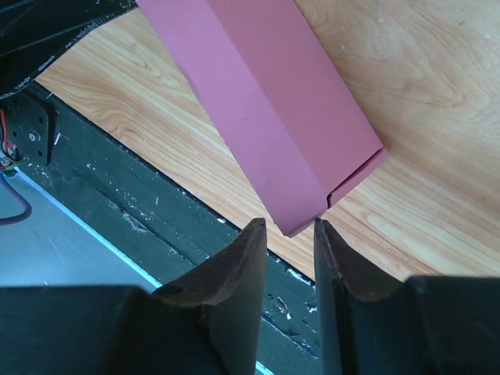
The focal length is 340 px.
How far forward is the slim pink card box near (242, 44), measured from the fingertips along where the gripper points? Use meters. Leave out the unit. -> 0.057
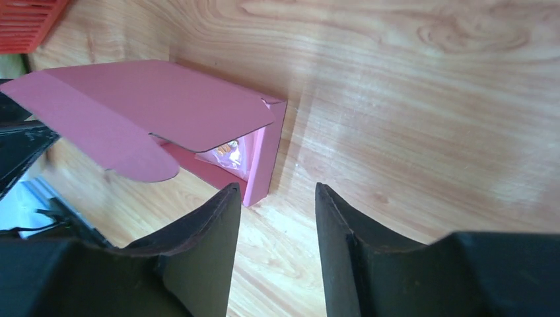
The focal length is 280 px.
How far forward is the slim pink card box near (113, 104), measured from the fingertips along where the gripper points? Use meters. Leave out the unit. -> 0.036
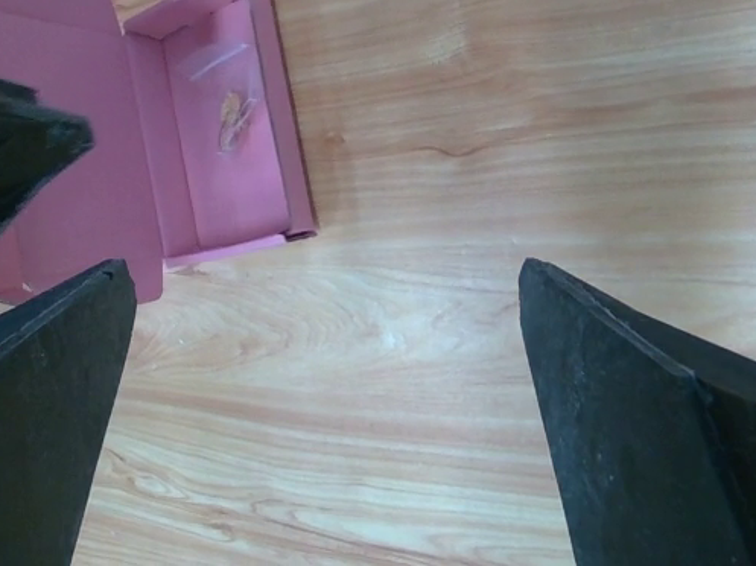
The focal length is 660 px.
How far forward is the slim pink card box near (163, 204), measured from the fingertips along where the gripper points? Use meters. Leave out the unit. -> 0.130
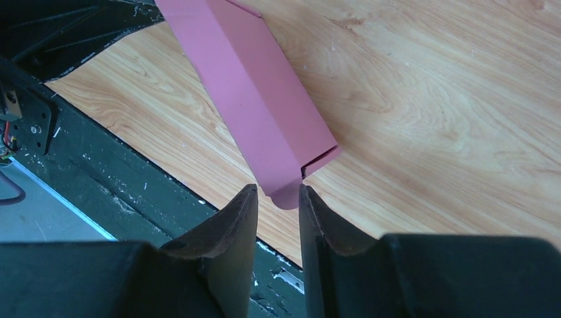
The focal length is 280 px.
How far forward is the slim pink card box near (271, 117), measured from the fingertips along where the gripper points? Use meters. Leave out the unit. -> 0.028
